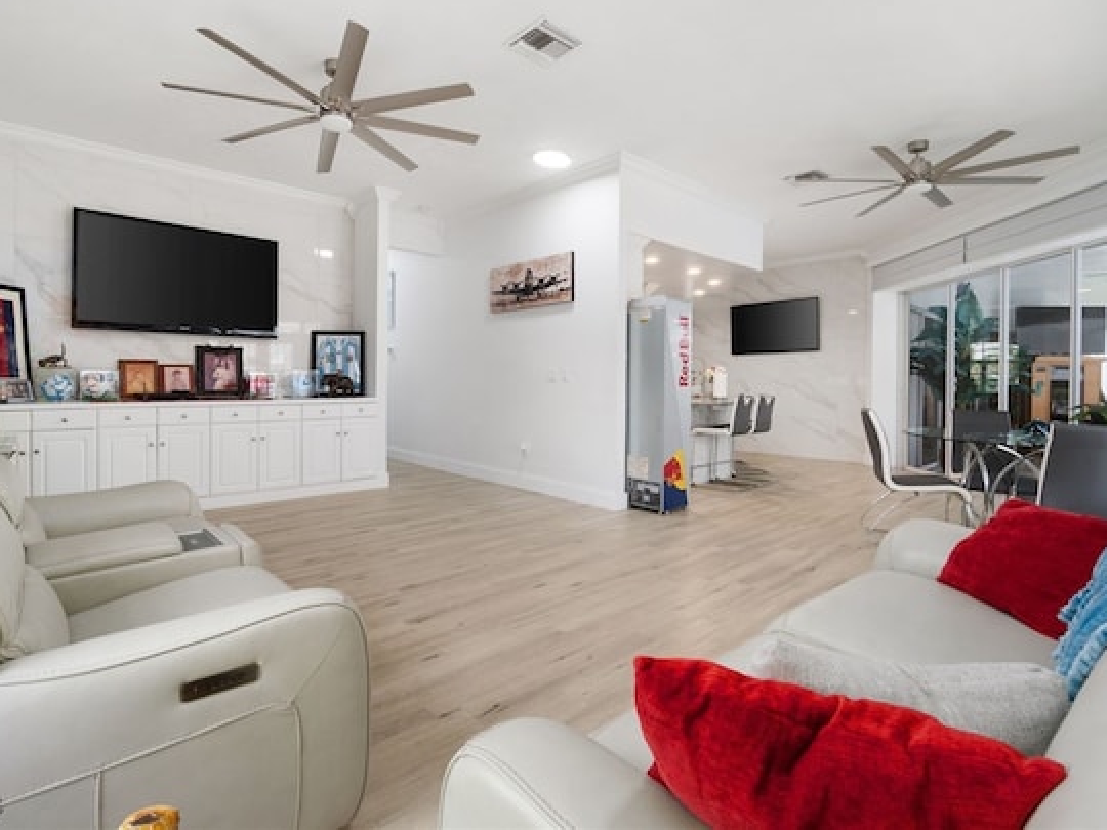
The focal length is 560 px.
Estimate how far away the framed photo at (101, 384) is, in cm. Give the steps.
Endpoints: (78, 384), (119, 384)
Real size ~ 30.5 cm
Size in the image = 119 - 78 = 41 px
Distance from the camera = focal length * real size / size in the image = 560 * 30.5 / 41 = 416.6 cm
